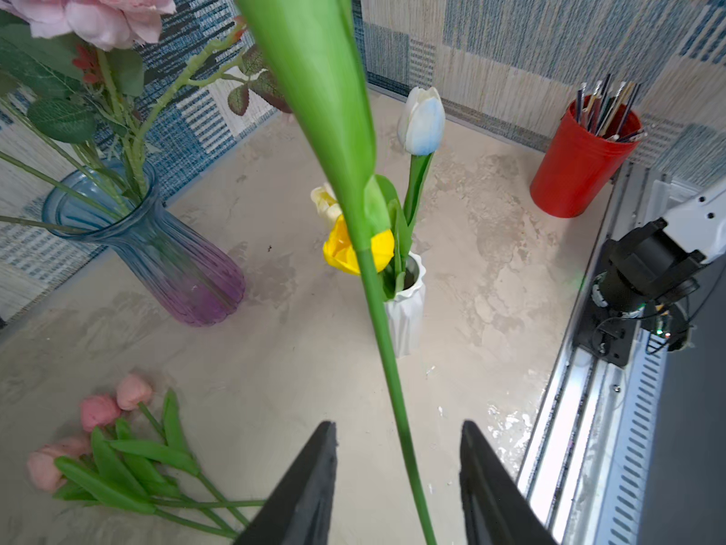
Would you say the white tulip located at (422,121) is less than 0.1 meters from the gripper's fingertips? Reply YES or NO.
NO
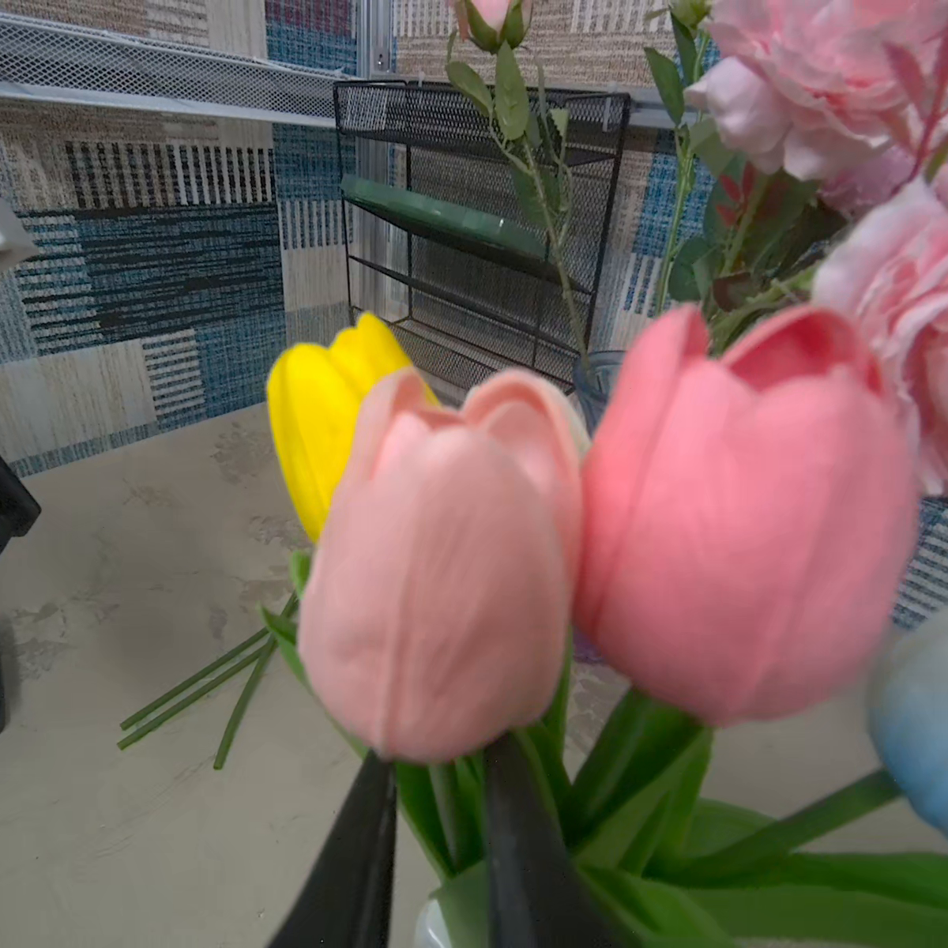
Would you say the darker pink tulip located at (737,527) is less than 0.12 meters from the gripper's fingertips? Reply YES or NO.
YES
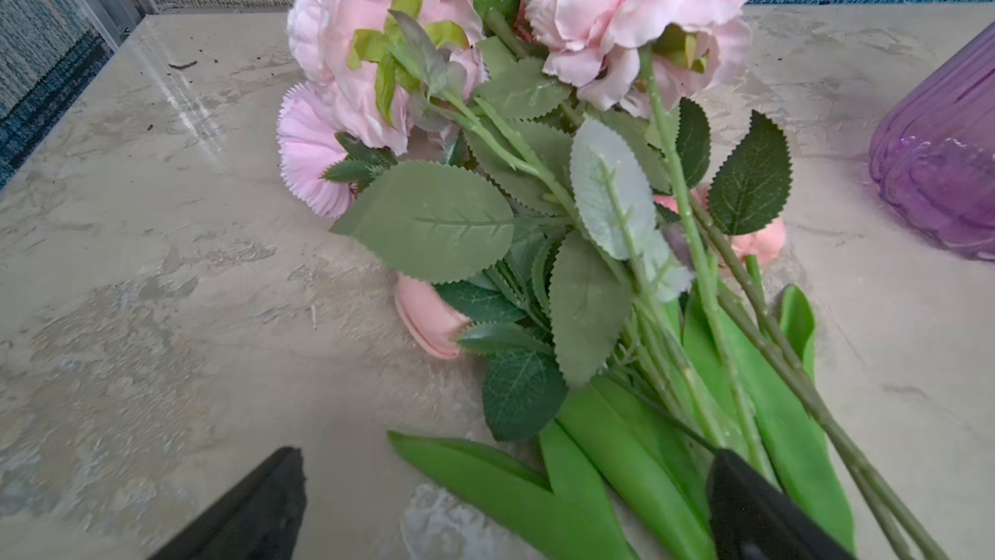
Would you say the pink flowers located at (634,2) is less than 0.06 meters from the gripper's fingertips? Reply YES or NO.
NO
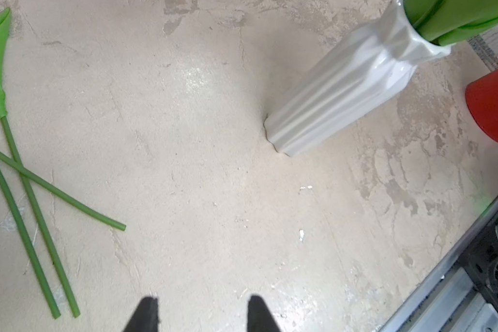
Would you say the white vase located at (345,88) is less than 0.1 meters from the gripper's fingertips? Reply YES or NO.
NO
